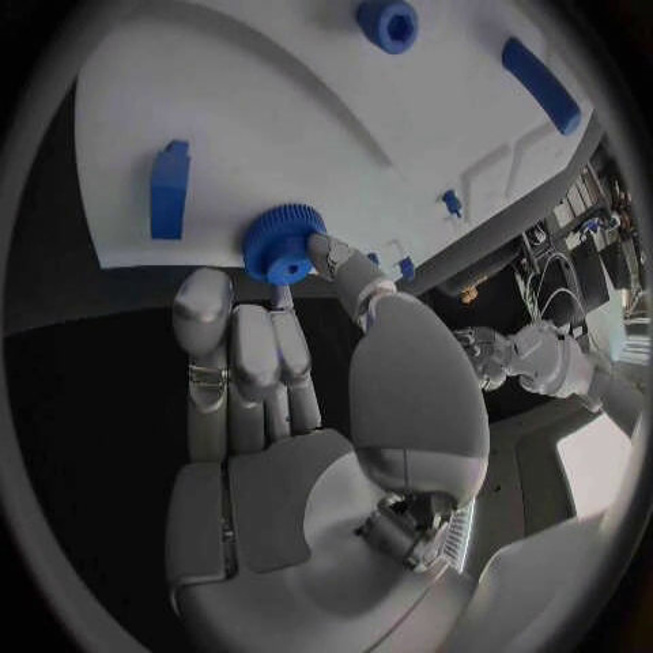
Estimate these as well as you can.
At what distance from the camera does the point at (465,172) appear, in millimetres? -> 104 mm
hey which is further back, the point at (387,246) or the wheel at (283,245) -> The point at (387,246)
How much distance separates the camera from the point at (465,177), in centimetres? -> 10.7 cm
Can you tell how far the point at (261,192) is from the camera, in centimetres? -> 8.4 cm
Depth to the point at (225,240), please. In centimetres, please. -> 10.2 cm
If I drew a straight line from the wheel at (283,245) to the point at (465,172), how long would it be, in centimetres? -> 15.7 cm
